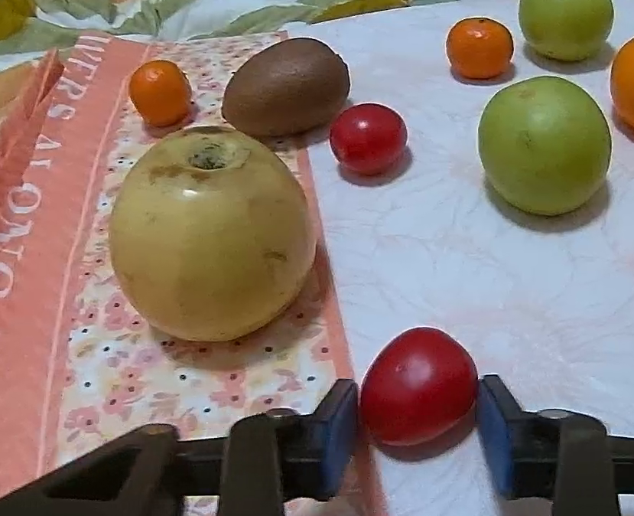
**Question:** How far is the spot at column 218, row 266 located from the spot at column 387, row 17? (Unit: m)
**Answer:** 0.265

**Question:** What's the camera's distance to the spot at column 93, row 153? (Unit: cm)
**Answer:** 30.5

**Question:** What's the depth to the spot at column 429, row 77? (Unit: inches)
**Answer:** 11.7

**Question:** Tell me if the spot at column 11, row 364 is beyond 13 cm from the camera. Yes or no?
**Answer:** yes

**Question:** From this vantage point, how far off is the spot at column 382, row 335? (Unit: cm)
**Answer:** 18.7

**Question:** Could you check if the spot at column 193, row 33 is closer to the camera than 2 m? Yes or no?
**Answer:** yes

